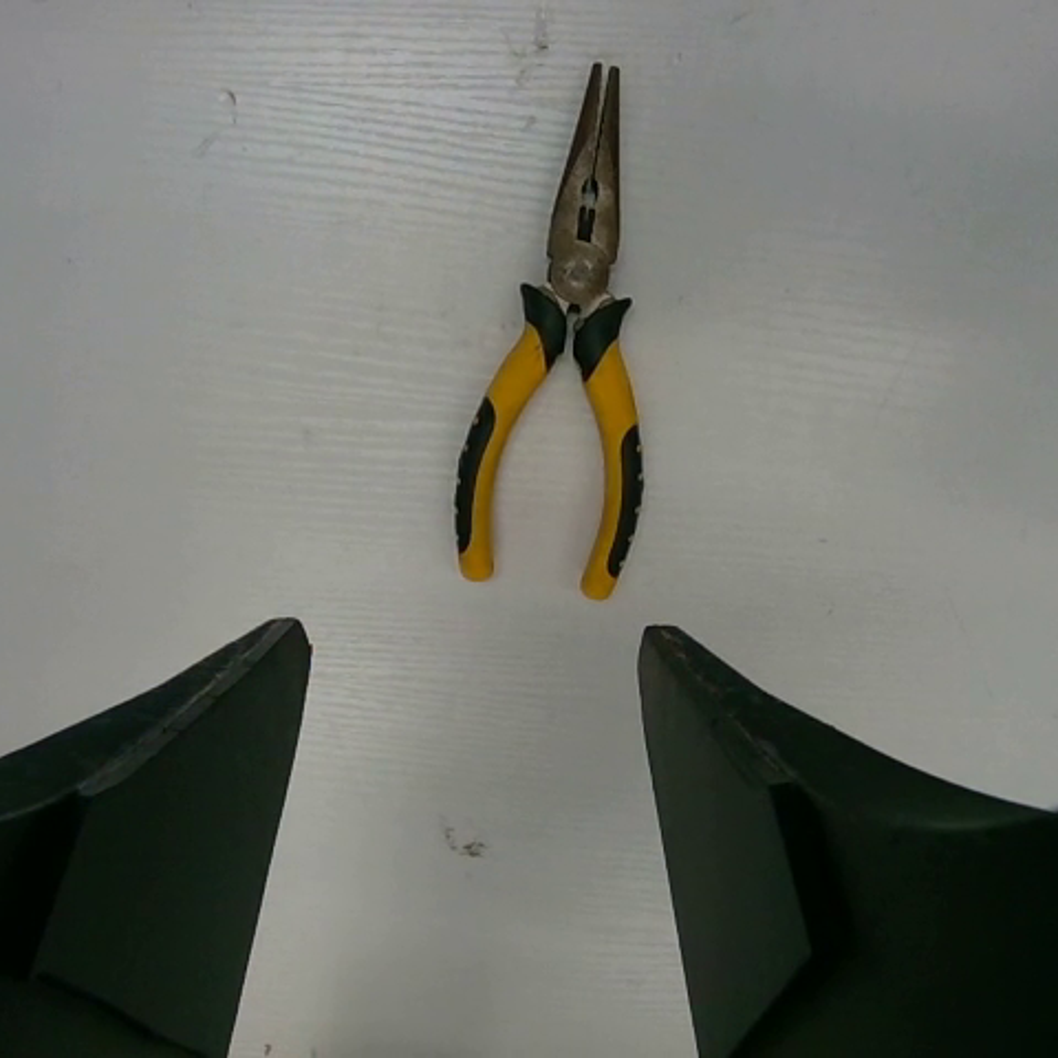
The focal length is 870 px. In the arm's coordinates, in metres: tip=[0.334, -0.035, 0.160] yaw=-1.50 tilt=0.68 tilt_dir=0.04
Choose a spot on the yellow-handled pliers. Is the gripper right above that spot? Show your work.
Yellow-handled pliers: at (583, 247)
Where the gripper would land: (475, 512)
Offset right in the picture ~ 0.033 m
Offset up in the picture ~ 0.081 m
Picture right, in the arm's axes = (cos(yaw), sin(yaw)) = (cos(-1.50), sin(-1.50)) = (0.071, -0.997)
Picture up, in the arm's axes = (-sin(yaw), cos(yaw)) = (0.997, 0.071)
Move = offset right * picture right + offset up * picture up = 0.033 * (0.071, -0.997) + 0.081 * (0.997, 0.071) = (0.083, -0.027) m
New position = tip + move = (0.334, -0.035) + (0.083, -0.027) = (0.417, -0.062) m
Length of the move = sqrt(0.083**2 + (-0.027)**2) = 0.087 m
Lined up (within 0.02 m)? 0.087 >= 0.02, so no
